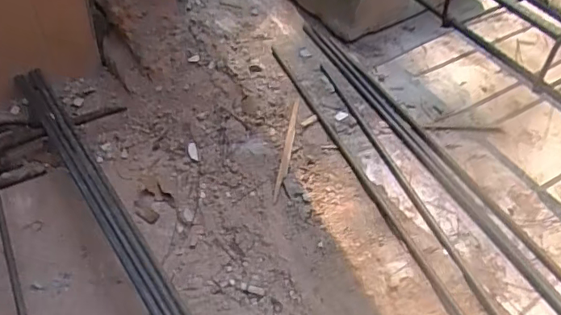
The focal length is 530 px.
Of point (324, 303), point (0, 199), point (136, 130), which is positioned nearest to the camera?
point (324, 303)

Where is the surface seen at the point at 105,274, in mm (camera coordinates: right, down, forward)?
(-207, 139, 633)

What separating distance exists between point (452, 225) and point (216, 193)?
0.988ft

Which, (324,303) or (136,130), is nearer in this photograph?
(324,303)

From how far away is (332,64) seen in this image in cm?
81.5

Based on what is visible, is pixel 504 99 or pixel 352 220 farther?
pixel 504 99

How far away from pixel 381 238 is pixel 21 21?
639 millimetres

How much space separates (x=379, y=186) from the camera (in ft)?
2.22

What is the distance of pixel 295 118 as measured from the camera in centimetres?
73.9

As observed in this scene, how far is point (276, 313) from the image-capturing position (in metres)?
0.61

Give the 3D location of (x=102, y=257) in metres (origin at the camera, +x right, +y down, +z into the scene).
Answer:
(-0.214, 0.120, 0.641)

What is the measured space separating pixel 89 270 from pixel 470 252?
451mm

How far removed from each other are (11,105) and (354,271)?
0.55 meters

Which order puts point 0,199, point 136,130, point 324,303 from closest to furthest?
point 324,303 → point 0,199 → point 136,130

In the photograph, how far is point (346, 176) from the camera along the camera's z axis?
0.68 m

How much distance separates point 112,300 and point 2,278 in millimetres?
133

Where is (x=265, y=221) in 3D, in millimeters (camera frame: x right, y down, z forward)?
(-18, 81, 670)

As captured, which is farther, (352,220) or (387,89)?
(387,89)

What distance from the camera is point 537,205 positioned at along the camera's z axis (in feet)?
2.21

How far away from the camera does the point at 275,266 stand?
640mm

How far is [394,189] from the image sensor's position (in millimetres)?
673

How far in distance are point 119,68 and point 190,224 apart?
12.90 inches

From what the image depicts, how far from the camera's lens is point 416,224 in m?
0.65
